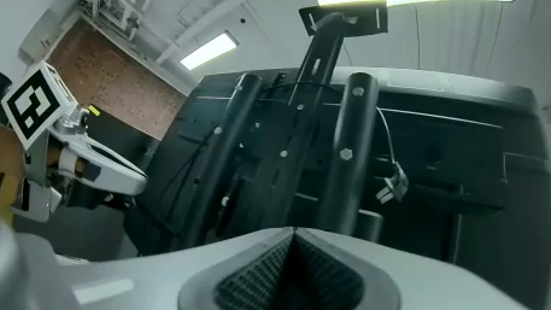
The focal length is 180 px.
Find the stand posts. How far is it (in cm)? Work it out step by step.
Location: (347, 144)
Edges: (333, 149), (367, 156)
Size in the image = √((367 − 333)² + (156 − 149)²) = 35 px
Real size ≈ 4.1 cm
Distance from the camera = focal length × real size / size in the image = 180 × 4.1 / 35 = 21.1 cm
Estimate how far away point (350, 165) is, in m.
0.200
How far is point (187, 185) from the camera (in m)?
0.438
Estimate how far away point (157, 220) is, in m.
0.414
